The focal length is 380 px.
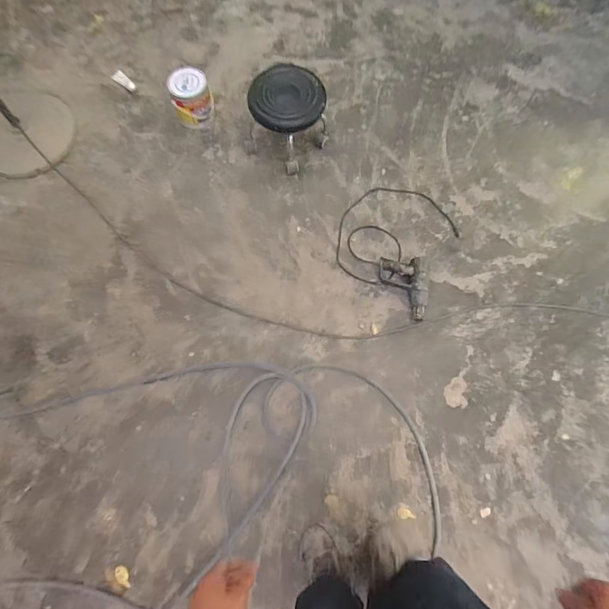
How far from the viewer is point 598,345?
1392mm

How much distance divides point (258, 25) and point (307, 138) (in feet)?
2.15

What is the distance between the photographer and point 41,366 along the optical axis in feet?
4.31

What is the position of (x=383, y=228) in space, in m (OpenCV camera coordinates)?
(0.304, -0.292, 1.502)

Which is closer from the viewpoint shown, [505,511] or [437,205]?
[505,511]

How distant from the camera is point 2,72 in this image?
1.57 m

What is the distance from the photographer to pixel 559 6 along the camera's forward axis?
1.86 meters

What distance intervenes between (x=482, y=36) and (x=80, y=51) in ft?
6.01

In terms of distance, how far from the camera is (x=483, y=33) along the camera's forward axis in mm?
1802

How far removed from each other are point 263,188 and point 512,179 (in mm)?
993

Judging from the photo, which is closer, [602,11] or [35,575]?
[35,575]

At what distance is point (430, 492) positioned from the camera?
1.23 meters

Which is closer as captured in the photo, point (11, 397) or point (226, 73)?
point (11, 397)

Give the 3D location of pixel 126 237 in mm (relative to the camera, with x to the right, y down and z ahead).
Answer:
(-705, -264, 1492)

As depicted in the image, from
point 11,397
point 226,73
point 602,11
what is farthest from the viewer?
point 602,11

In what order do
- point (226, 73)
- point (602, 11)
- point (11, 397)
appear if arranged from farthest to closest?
point (602, 11) → point (226, 73) → point (11, 397)

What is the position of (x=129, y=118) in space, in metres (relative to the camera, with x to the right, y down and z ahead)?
(-0.736, -0.781, 1.596)

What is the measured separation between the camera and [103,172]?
154.2cm

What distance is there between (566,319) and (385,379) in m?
0.68

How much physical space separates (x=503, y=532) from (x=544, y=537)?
122 millimetres

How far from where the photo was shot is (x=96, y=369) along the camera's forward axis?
1331mm

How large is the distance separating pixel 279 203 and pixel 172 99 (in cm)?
58.3

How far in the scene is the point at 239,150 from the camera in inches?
61.42
